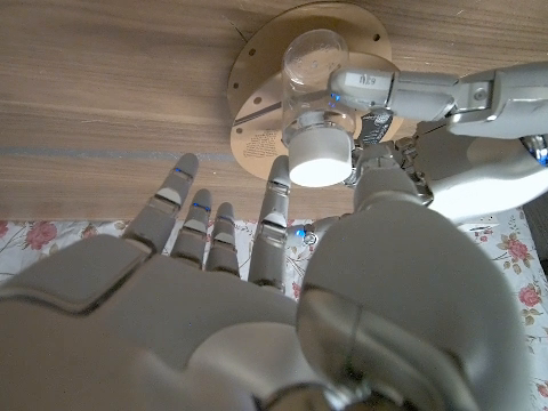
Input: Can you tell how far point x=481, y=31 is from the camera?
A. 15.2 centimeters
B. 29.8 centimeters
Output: B.
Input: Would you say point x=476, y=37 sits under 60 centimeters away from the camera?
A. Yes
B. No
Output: A.
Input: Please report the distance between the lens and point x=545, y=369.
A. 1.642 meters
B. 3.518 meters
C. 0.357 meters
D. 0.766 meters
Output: D.
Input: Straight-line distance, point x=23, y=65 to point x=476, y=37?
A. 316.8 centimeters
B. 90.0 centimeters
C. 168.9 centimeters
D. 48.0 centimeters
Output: D.
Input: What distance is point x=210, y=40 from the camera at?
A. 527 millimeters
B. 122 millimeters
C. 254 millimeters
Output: C.
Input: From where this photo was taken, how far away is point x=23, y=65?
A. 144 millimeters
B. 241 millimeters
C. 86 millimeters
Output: B.
